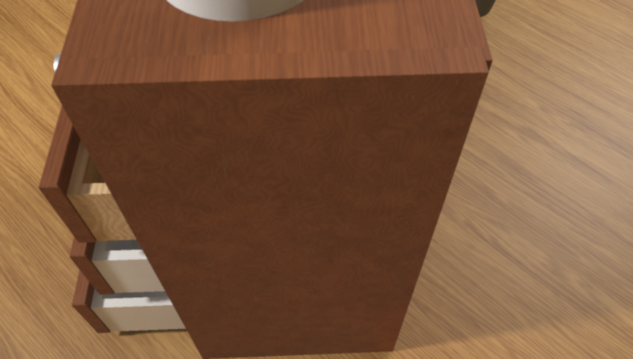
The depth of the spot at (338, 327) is 49 centimetres.
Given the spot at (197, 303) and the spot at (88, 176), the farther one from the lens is the spot at (197, 303).
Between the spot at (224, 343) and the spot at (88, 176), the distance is 22 centimetres.
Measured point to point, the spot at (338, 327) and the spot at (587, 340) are 25 centimetres apart.
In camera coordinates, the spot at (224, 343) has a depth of 51 centimetres.
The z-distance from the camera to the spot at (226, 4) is 25 centimetres.
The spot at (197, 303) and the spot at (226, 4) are 25 centimetres apart.
